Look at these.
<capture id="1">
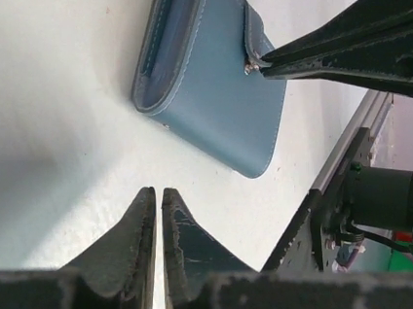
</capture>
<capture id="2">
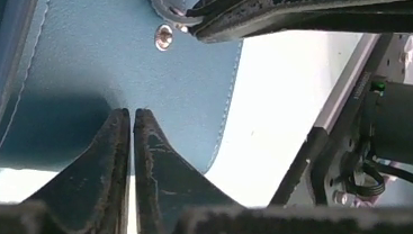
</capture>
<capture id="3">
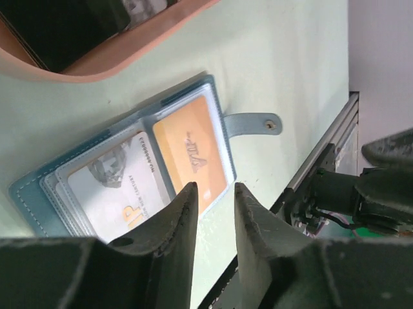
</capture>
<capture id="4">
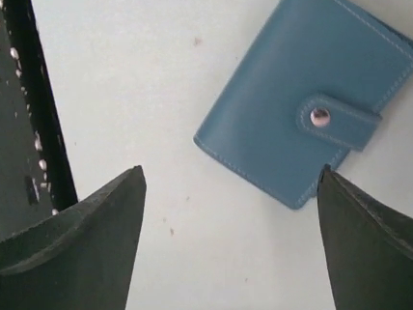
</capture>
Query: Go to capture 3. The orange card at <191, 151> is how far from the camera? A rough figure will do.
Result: 20cm.
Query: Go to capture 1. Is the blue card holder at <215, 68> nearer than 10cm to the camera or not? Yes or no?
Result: No.
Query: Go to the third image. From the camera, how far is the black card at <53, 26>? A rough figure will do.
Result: 13cm.
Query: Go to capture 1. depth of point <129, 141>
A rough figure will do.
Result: 17cm.
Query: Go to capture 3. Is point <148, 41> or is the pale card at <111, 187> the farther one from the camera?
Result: The pale card at <111, 187>.
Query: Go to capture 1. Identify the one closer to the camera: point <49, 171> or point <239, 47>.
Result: Point <49, 171>.
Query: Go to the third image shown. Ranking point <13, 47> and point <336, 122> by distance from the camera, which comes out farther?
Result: Point <336, 122>.
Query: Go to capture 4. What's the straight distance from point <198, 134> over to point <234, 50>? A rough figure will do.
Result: 5cm.
